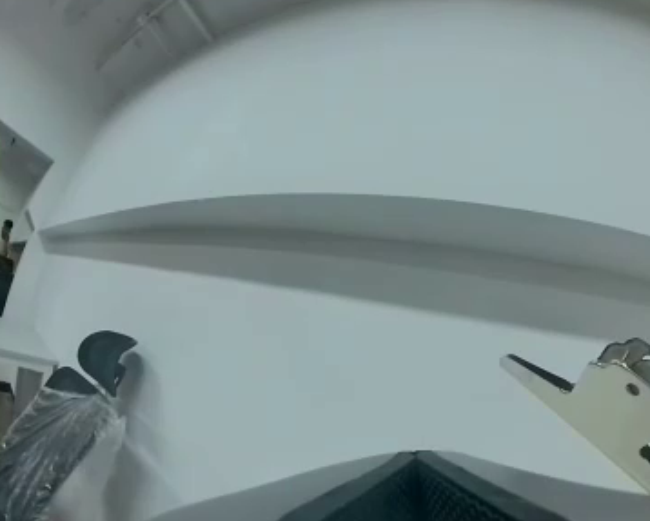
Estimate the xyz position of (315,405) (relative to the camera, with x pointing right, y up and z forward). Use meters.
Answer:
(-0.034, -0.302, 0.541)

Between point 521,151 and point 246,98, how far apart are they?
3.054 ft

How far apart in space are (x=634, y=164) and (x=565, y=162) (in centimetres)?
16.2

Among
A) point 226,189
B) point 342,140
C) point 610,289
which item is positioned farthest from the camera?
point 226,189

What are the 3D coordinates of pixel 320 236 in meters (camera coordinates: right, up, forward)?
(-0.012, 0.060, 0.729)

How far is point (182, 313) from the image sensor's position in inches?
33.87

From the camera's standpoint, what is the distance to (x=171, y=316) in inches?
34.75

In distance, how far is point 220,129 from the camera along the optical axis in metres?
0.940

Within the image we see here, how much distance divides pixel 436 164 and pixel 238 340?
61.5 centimetres

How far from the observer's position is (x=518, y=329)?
42.1 centimetres

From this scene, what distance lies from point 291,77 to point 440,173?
74.2cm

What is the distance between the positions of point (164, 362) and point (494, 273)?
95.9cm

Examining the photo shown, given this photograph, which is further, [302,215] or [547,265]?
[302,215]

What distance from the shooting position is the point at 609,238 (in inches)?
12.32

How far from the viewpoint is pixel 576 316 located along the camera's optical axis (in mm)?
376

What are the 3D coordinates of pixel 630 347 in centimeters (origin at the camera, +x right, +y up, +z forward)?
(18.1, -4.5, 9.3)

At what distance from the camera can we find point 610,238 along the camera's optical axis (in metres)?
0.311

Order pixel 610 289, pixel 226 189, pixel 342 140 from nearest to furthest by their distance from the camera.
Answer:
pixel 610 289 → pixel 342 140 → pixel 226 189

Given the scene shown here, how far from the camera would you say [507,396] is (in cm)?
37.7

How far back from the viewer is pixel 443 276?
1.766 ft

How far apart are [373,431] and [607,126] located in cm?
83.4

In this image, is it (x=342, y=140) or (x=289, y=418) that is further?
(x=342, y=140)
